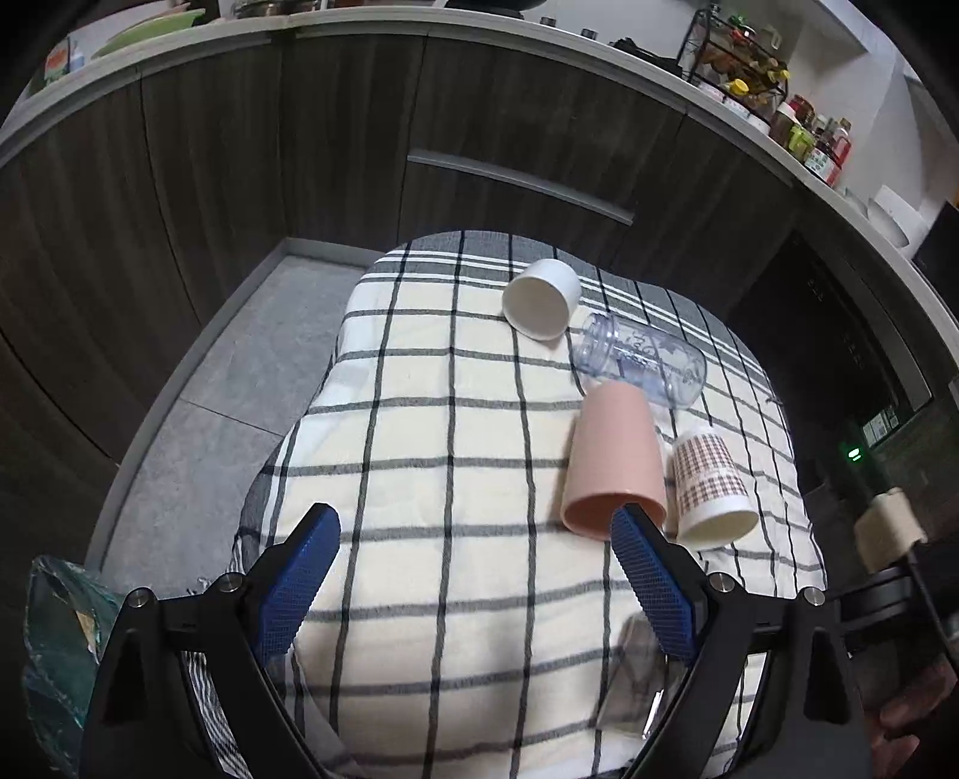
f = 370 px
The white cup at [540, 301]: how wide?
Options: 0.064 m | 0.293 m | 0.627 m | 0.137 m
0.064 m
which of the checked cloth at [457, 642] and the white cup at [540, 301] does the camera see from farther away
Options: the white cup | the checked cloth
the white cup
